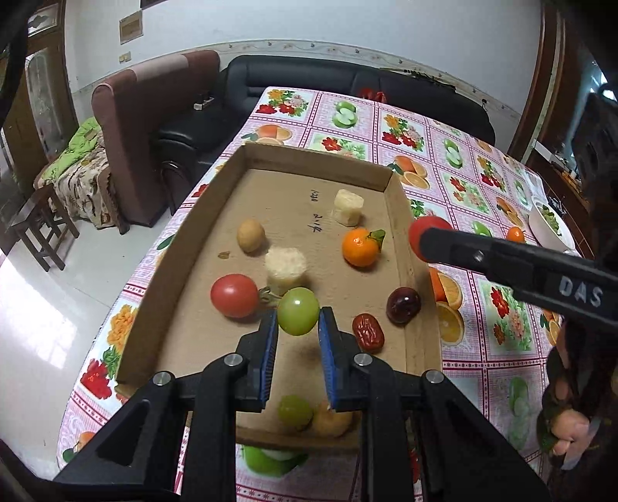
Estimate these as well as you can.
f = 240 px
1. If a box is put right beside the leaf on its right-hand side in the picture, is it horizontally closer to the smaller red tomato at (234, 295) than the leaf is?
no
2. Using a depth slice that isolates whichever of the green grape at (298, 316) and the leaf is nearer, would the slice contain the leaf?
no
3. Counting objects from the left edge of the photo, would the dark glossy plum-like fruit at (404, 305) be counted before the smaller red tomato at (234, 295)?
no
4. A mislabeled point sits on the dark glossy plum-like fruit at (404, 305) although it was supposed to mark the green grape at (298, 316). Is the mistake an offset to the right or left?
right
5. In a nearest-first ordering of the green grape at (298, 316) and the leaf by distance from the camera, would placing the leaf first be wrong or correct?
wrong
